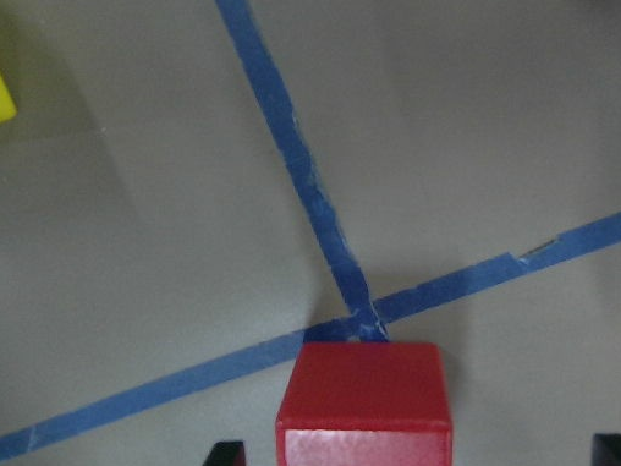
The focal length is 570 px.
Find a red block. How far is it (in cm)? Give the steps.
Location: (363, 427)
Edge pixels: (276, 440), (450, 440)
Size in pixels = 450 − 276 = 174 px
Physical size ≈ 4.9 cm
Distance from the camera = focal length × physical size ÷ size in pixels = 570 × 4.9 ÷ 174 = 16.1 cm
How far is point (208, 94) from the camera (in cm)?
18.1
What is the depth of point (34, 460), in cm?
22.1
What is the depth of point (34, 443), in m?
0.219
